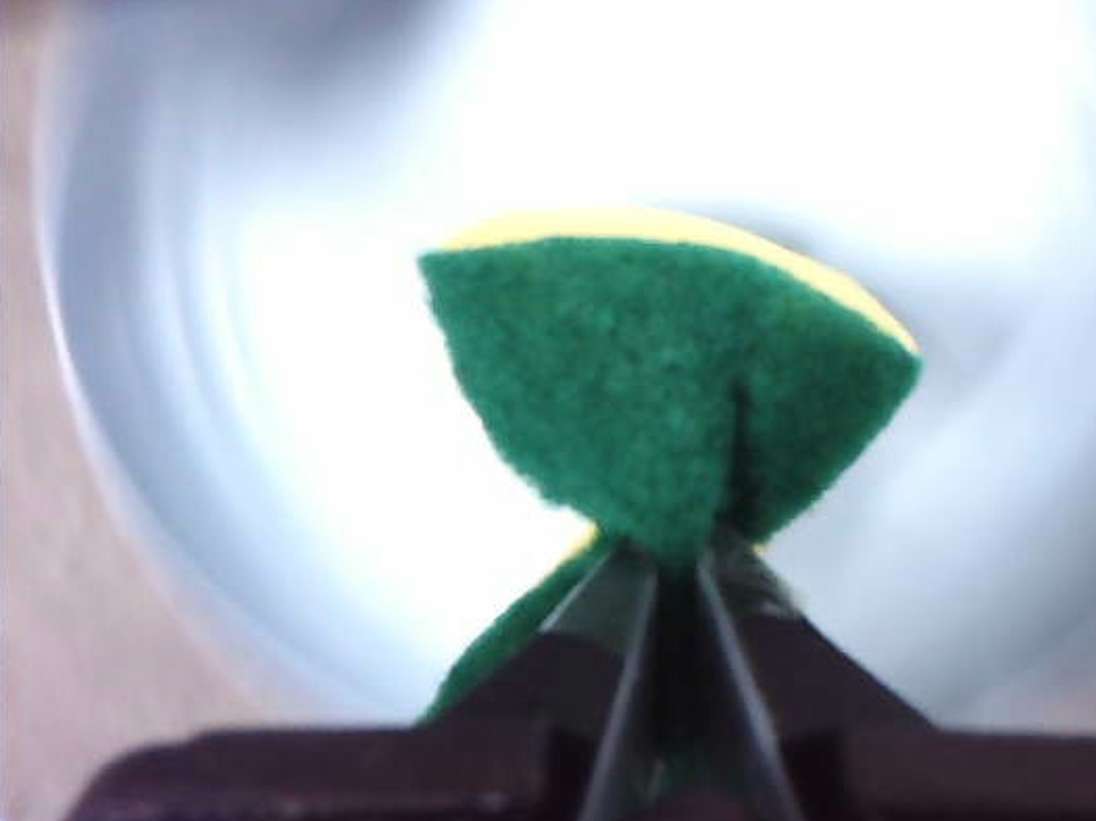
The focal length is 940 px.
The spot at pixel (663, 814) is 18.0 cm above the work surface.
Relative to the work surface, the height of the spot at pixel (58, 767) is 0.0 cm.
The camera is 25.6 cm above the work surface.
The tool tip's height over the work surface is 12.0 cm.
